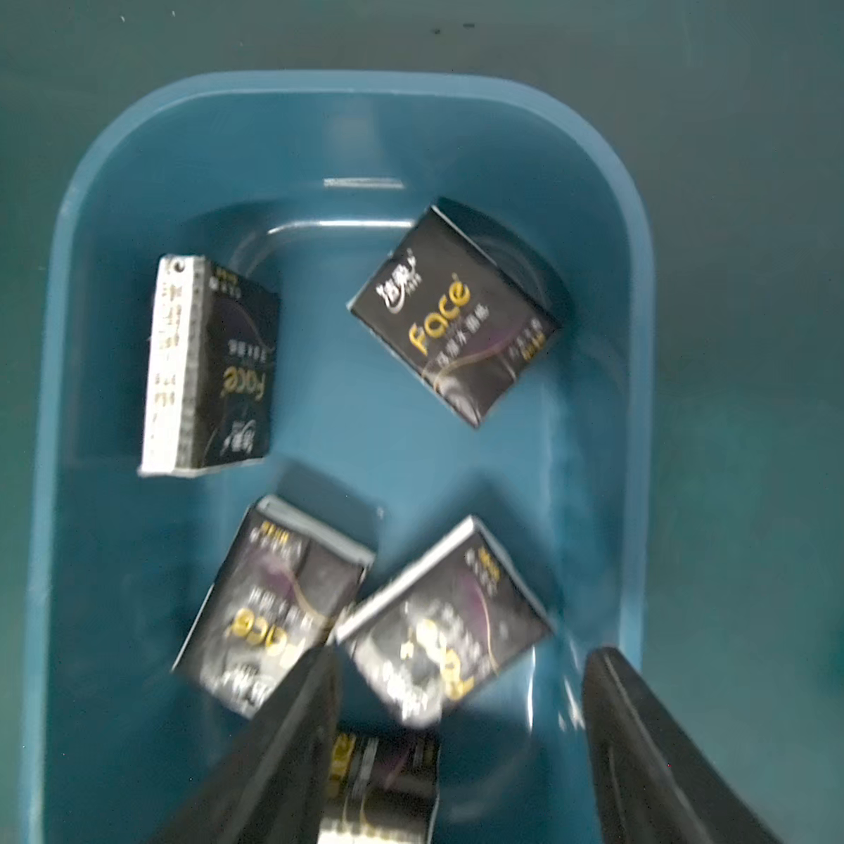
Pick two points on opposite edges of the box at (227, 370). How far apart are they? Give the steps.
True size ≈ 4.5 cm
Edge pixels: (149, 363), (273, 375)
Size in pixels = sqrt((273 - 149)^2 + (375 - 363)^2) = 125 px
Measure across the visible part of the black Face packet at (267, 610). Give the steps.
True size ≈ 4.4 cm
Edge pixels: (215, 581), (323, 642)
Size in pixels = sqrt((323 - 215)^2 + (642 - 581)^2) = 124 px
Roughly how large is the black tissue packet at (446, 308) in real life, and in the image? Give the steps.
True size ≈ 6.2 cm
Edge pixels: (391, 256), (518, 378)
Size in pixels = sqrt((518 - 391)^2 + (378 - 256)^2) = 176 px
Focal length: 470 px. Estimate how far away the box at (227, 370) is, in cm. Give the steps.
Distance from the camera = focal length * true size / size in pixels = 470 * 4.5 / 125 = 16.9 cm
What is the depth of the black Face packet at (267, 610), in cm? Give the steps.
Distance from the camera = focal length * true size / size in pixels = 470 * 4.4 / 124 = 16.7 cm
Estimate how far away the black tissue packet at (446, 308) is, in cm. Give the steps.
Distance from the camera = focal length * true size / size in pixels = 470 * 6.2 / 176 = 16.6 cm
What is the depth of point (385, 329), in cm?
17.1
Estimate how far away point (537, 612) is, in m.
0.169
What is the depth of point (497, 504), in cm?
19.0
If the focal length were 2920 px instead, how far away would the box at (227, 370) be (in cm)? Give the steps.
Distance from the camera = focal length * true size / size in pixels = 2920 * 4.5 / 125 = 105.1 cm
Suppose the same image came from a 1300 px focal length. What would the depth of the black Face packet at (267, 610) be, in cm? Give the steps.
Distance from the camera = focal length * true size / size in pixels = 1300 * 4.4 / 124 = 46.1 cm
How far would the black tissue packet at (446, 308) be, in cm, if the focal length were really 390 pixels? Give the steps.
Distance from the camera = focal length * true size / size in pixels = 390 * 6.2 / 176 = 13.7 cm
